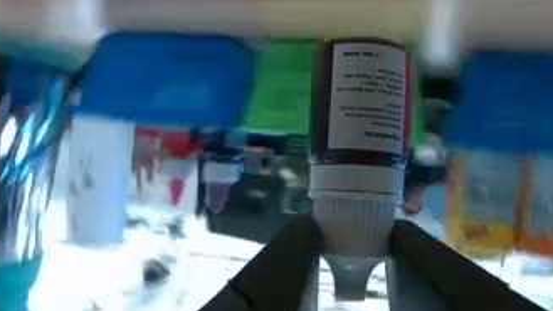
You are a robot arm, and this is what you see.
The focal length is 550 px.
The actual length of the small bottle at [362, 69] is close to 48 mm.
The distance from the camera to the small bottle at [362, 69] is 99 mm.
The small bottle at [362, 69] is roughly 17 mm across.
